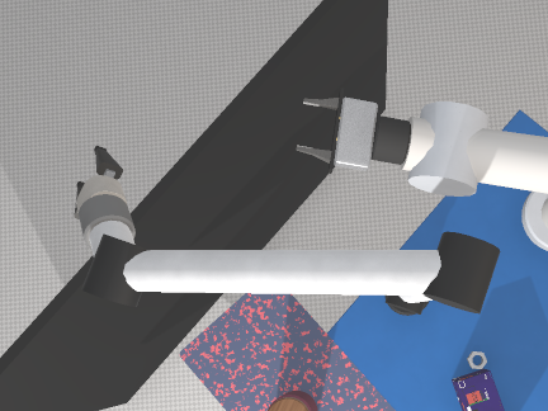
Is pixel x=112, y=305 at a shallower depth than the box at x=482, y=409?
Nope
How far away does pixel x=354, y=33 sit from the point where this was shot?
Roughly 4.2 feet
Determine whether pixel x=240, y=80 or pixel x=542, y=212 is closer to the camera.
Pixel x=542, y=212
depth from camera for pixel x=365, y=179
Roughly 6.1 feet
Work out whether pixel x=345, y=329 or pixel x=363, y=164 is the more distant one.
Pixel x=345, y=329
